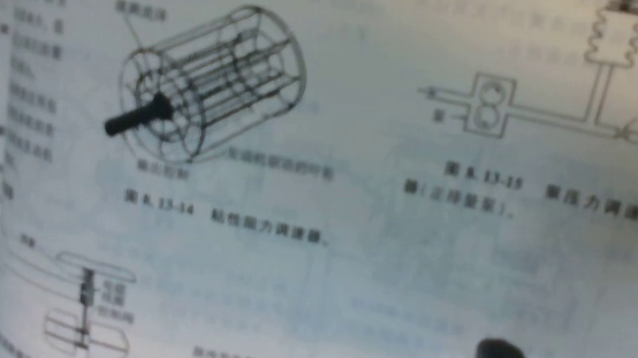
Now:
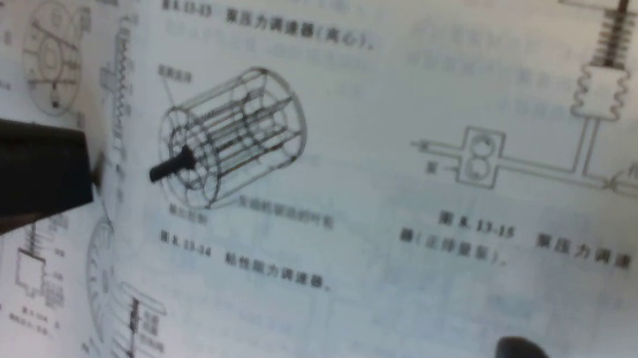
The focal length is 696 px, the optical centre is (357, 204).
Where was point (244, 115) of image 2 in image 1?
[234, 59]
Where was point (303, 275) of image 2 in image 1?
[300, 230]
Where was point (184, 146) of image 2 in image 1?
[157, 94]
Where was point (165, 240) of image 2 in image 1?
[132, 199]
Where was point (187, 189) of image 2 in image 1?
[161, 142]
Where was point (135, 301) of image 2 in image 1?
[87, 271]
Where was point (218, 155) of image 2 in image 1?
[202, 104]
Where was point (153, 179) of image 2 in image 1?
[112, 131]
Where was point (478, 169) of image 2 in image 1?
[487, 118]
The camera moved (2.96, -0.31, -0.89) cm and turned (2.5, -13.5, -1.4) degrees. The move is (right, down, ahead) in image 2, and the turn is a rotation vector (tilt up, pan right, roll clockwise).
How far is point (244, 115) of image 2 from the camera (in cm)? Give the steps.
Match in image 1: (234, 59)
Lens distortion: small
Without the rotation = (234, 59) rotated by (-2.5, 13.5, 1.4) degrees = (403, 91)
Shift in x = 403 - 244 = 159 px
Pixels from centre = 403 - 357 = 46 px
Depth = (focal length * move right - pixels from centre * move ahead) / shift = (696 * 2.96 - 46 * (-0.89)) / 159 = (2060.16 - (-40.94)) / 159 = 2101.1 / 159 = 13.2 cm
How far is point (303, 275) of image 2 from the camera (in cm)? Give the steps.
Match in image 1: (300, 230)
Lens distortion: small
Without the rotation = (300, 230) rotated by (-2.5, 13.5, 1.4) degrees = (464, 262)
Shift in x = 464 - 303 = 161 px
Pixels from centre = 464 - 357 = 107 px
Depth = (focal length * move right - pixels from centre * move ahead) / shift = (696 * 2.96 - 107 * (-0.89)) / 161 = (2060.16 - (-95.23)) / 161 = 2155.39 / 161 = 13.4 cm
